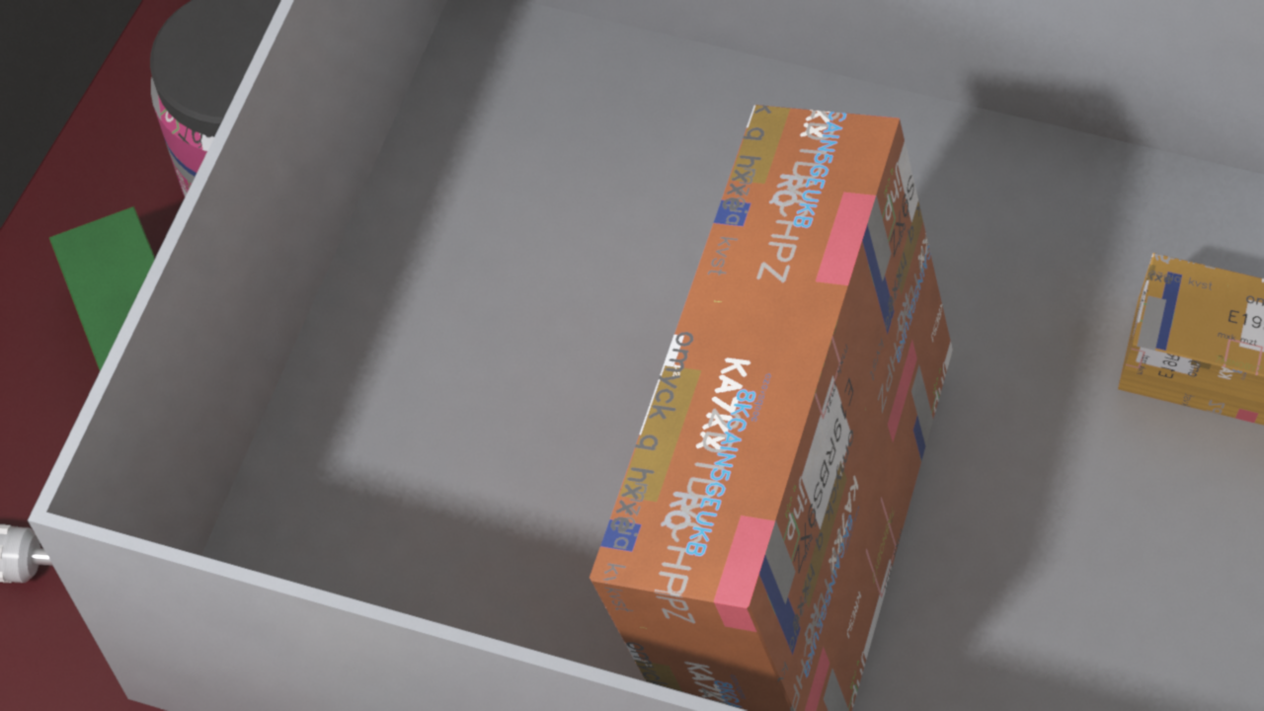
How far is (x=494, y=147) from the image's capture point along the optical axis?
1.095m

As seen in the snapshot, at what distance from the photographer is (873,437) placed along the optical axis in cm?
91.2

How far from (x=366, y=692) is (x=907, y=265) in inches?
10.76

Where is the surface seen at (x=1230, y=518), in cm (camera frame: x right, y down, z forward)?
(25.8, 7.0, 99.0)

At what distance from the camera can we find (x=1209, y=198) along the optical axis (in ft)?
3.519

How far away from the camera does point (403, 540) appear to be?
0.993m

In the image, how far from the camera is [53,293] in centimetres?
106.3

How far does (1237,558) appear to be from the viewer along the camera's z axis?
981 mm

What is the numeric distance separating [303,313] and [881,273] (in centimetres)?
29.0

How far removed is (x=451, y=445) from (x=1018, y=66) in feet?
1.036

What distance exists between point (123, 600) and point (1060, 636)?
385 mm

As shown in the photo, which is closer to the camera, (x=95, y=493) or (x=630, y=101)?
(x=95, y=493)

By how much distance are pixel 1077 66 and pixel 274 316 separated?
0.381 m

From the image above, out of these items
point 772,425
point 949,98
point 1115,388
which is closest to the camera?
point 772,425

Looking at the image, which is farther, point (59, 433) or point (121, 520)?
point (59, 433)

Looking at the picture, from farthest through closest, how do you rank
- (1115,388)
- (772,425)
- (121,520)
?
(1115,388)
(121,520)
(772,425)

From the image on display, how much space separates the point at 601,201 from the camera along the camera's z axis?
3.538ft

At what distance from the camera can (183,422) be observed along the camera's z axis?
92.8 centimetres

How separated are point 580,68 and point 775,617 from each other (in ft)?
1.269

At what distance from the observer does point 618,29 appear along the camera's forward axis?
1129mm

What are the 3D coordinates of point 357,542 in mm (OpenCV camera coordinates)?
(-118, 81, 993)

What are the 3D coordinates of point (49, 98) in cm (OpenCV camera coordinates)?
(-31.8, -14.1, 125.7)
